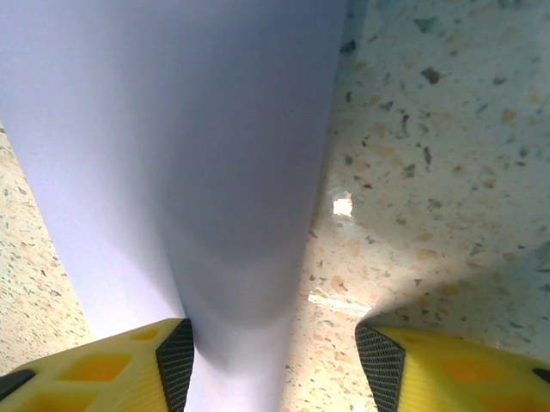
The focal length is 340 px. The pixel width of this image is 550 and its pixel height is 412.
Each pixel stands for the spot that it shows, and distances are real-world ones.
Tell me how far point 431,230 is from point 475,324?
0.028m

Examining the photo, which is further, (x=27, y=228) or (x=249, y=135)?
(x=27, y=228)

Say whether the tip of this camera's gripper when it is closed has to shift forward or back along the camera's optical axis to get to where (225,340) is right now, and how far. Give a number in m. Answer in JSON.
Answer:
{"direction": "forward", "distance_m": 0.019}

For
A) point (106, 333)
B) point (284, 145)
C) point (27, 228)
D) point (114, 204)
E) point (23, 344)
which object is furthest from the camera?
point (23, 344)

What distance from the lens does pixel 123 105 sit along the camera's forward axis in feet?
0.244

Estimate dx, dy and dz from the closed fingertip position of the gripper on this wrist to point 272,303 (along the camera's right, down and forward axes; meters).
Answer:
(-0.002, -0.008, 0.002)

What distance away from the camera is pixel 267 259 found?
3.36 inches

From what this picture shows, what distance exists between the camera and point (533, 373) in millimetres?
60

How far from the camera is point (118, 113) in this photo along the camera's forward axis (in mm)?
76

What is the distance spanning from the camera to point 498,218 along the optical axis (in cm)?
6.1

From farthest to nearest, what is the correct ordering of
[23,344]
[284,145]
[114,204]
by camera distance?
[23,344] → [114,204] → [284,145]

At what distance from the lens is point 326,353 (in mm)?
100

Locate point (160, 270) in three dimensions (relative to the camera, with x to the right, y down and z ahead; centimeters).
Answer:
(-3.6, 1.9, 10.4)

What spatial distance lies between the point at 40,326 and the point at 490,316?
0.197 m

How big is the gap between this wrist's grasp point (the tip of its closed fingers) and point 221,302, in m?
0.021

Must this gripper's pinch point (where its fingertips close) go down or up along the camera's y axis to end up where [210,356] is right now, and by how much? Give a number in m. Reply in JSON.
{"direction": "down", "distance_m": 0.019}

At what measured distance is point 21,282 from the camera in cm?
14.8

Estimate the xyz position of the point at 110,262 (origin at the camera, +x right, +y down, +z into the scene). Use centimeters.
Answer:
(-5.6, 1.8, 11.2)

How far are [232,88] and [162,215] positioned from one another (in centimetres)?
4.2

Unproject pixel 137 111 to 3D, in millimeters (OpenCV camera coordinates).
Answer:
(-30, -22, 74)

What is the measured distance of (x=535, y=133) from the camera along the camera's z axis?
51mm

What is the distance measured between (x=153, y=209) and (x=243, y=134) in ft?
0.121

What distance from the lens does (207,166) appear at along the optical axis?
0.246 feet

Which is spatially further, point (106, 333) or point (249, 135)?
point (106, 333)

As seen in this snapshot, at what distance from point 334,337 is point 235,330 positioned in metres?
0.032

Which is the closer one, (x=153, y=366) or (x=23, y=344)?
(x=153, y=366)

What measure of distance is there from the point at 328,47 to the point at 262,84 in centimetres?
1.3
